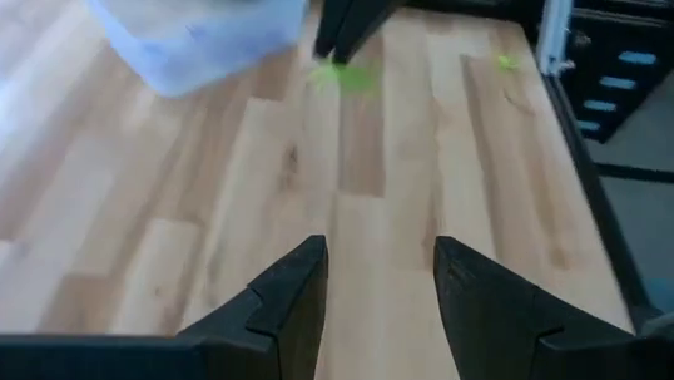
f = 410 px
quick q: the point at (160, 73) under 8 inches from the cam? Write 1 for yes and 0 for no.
0

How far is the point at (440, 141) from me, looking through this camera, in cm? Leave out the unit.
38.5

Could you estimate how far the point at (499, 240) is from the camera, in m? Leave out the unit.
0.325

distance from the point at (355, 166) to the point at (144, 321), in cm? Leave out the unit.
19.9

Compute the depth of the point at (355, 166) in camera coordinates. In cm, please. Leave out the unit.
35.8

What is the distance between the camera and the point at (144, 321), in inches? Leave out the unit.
10.4

